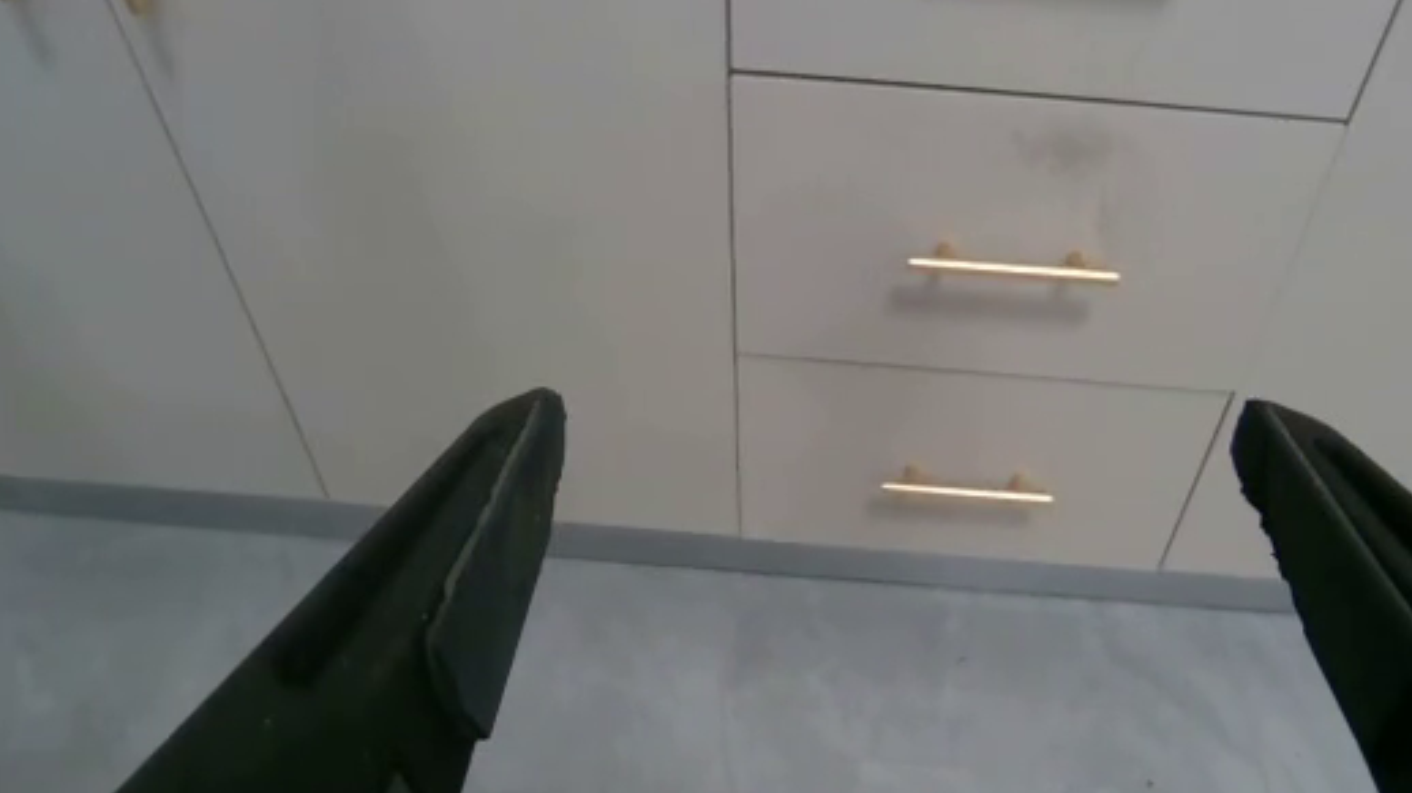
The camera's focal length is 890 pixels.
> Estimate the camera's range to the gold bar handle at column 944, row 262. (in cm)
57.1 centimeters
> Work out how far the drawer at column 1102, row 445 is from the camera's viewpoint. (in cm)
67.9 centimeters
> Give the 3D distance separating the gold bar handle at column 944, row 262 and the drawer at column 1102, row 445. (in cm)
20.8 centimeters
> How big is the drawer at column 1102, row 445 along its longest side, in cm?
35.5 centimeters
